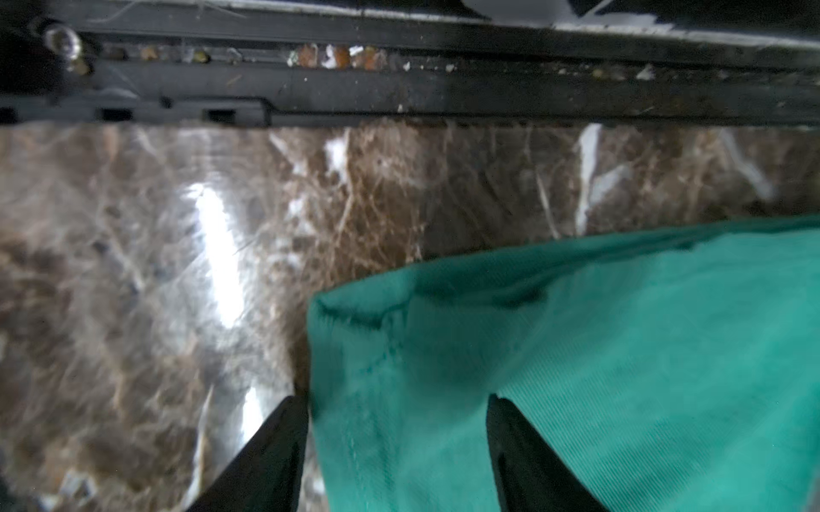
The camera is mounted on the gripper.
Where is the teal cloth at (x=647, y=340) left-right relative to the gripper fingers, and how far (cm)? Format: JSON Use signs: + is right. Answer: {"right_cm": 9.3}
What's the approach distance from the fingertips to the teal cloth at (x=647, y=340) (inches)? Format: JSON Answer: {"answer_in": 0.8}
